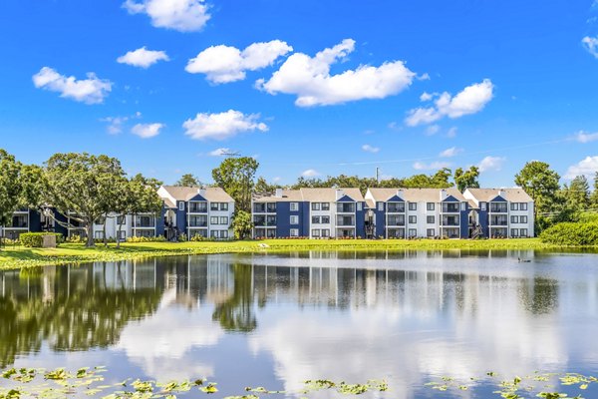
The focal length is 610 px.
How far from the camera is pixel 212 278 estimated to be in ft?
144

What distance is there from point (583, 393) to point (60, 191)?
69.1 metres

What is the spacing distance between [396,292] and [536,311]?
9.02 metres

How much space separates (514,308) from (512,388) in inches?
563

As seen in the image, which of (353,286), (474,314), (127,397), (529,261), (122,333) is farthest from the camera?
(529,261)

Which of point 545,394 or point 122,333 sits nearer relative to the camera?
point 545,394

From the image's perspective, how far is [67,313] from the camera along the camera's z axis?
2767 cm

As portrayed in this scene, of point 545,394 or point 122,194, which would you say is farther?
point 122,194

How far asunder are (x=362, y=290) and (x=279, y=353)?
56.8ft

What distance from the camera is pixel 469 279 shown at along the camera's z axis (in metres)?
43.0

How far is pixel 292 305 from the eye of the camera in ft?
100

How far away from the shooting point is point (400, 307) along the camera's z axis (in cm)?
2988

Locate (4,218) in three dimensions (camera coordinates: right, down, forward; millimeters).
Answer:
(-28953, 1911, 59875)

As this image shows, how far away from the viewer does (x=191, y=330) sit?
2378cm

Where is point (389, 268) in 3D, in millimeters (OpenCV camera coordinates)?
(7803, 5992, 52688)

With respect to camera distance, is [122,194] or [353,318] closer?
[353,318]

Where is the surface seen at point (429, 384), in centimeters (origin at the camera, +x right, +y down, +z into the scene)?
(349, 496, 1633)

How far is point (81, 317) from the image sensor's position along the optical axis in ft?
87.4

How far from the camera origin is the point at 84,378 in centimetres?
1673

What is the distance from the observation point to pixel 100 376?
17.0 m

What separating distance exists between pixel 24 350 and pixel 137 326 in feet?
16.7

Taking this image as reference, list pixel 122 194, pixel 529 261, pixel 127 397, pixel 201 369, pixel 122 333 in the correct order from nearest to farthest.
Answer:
pixel 127 397 → pixel 201 369 → pixel 122 333 → pixel 529 261 → pixel 122 194

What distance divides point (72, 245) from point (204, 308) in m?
55.7
